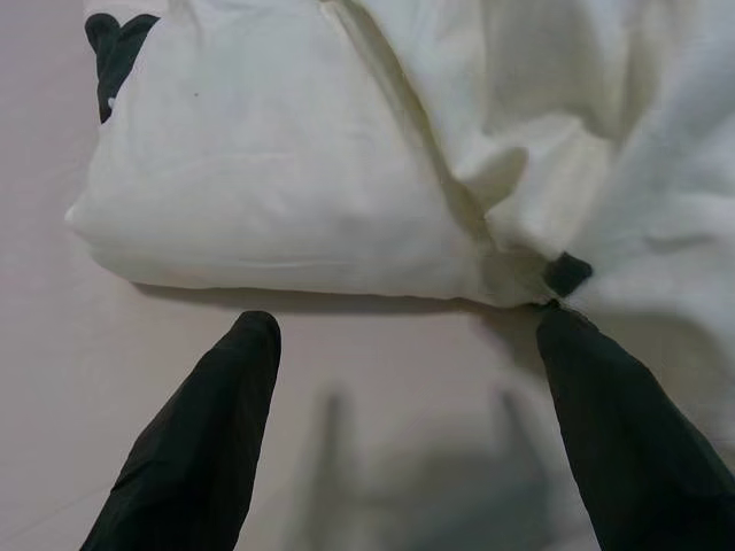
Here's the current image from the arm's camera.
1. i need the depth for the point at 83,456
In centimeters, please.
approximately 20.0 cm
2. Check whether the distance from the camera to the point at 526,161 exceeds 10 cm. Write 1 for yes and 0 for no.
1
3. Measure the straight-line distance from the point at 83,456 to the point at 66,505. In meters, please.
approximately 0.019 m
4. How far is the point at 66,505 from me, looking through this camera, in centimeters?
approximately 19.0 cm
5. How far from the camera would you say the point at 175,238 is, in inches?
approximately 7.1 in
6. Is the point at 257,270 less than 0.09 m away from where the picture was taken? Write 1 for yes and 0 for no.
0
